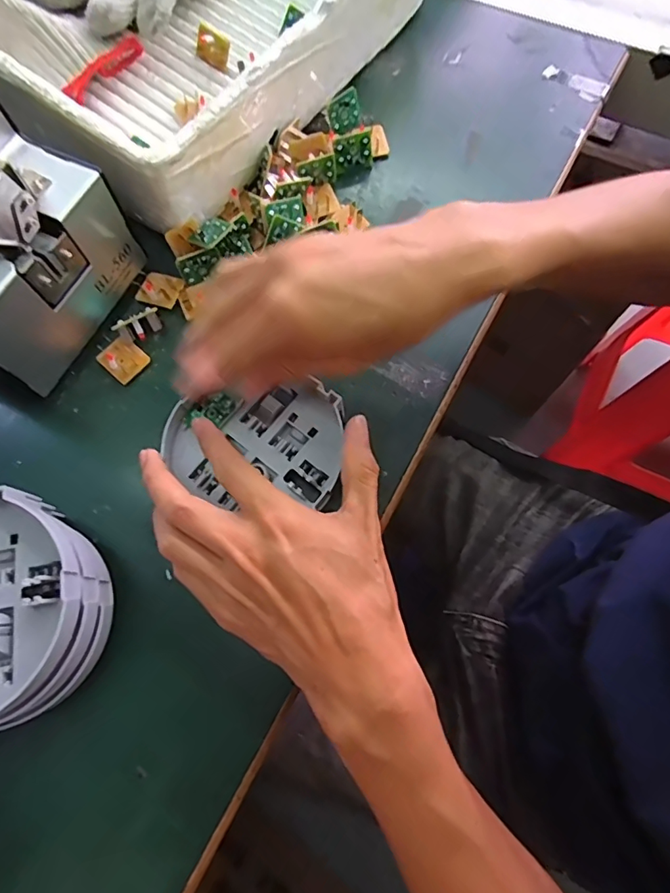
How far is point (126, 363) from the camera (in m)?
0.32
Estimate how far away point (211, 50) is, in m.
0.37
